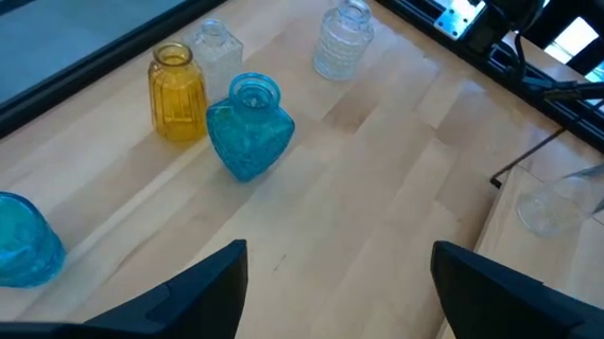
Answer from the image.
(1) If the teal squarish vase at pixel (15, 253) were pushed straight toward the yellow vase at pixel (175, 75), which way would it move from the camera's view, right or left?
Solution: Right
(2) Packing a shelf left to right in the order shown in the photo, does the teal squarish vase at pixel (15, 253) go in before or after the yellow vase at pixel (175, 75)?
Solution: Before
